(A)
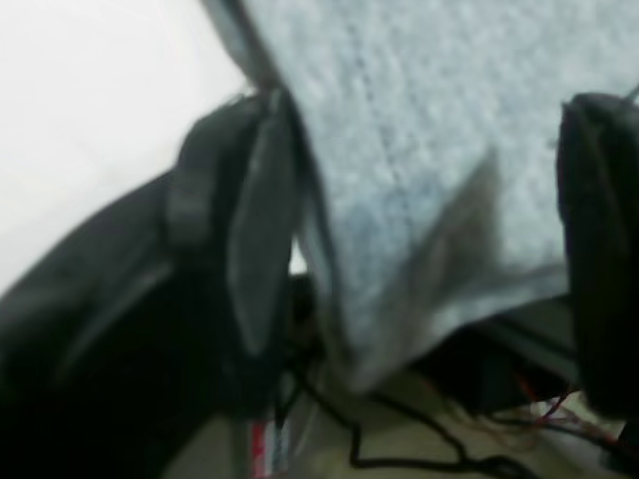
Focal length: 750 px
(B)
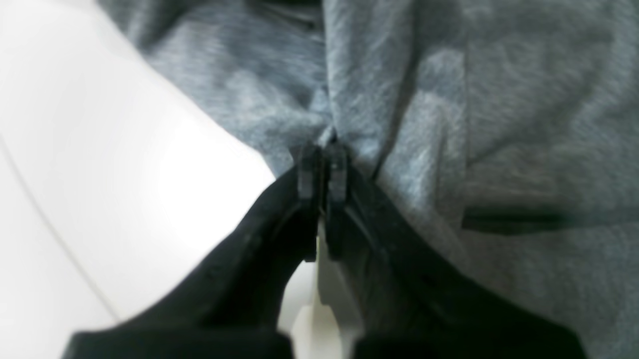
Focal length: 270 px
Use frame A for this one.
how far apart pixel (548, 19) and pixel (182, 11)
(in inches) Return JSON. {"value_in": 2.7}
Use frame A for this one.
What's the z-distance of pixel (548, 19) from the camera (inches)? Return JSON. {"value_in": 5.5}
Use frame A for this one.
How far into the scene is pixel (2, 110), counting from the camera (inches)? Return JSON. {"value_in": 4.2}
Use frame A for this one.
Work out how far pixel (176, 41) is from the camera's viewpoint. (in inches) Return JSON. {"value_in": 4.5}
